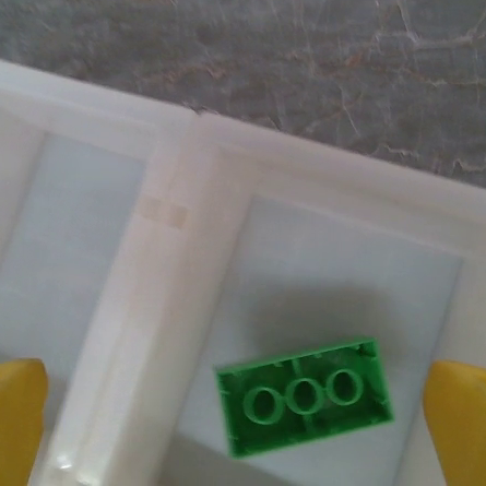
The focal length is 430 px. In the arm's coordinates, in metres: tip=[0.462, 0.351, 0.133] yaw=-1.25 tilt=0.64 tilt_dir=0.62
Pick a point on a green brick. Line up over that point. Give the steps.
Green brick: pixel (303, 411)
Going straight down, the gripper lands at: (285, 331)
Offset right in the image ≈ 0.009 m
Offset up in the image ≈ -0.028 m
Image right, in the arm's axes = (cos(yaw), sin(yaw)) = (cos(-1.25), sin(-1.25)) = (0.315, -0.949)
Image up, in the arm's axes = (-sin(yaw), cos(yaw)) = (0.949, 0.315)
Move = offset right * image right + offset up * image up = 0.009 * (0.315, -0.949) + (-0.028) * (0.949, 0.315) = (-0.024, -0.017) m
New position = tip + move = (0.462, 0.351) + (-0.024, -0.017) = (0.438, 0.334) m
Length of the move = sqrt((-0.024)^2 + (-0.017)^2) = 0.029 m
Lined up before the move (within 0.02 m)? 0.029 >= 0.02, so no
